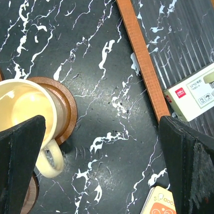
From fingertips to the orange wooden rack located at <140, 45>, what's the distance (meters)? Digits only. 0.183
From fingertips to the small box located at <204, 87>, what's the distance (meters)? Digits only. 0.198
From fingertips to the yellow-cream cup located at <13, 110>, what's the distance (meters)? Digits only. 0.171
